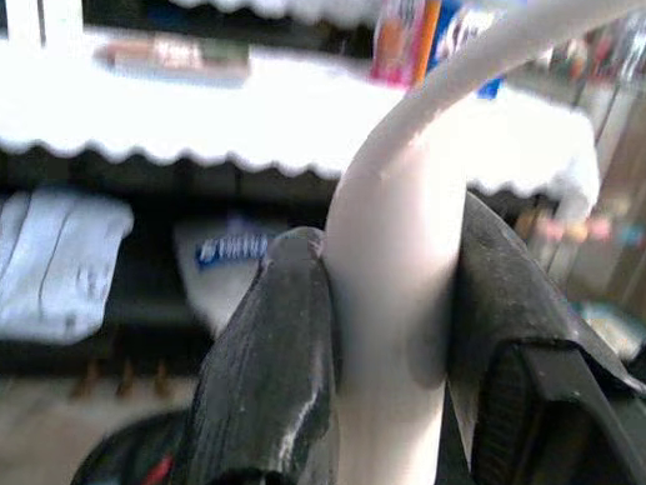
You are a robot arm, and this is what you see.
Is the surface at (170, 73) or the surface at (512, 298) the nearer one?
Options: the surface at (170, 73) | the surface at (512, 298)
the surface at (512, 298)
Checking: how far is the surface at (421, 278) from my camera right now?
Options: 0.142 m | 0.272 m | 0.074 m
0.074 m
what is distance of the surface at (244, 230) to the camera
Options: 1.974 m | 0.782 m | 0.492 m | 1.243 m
0.782 m
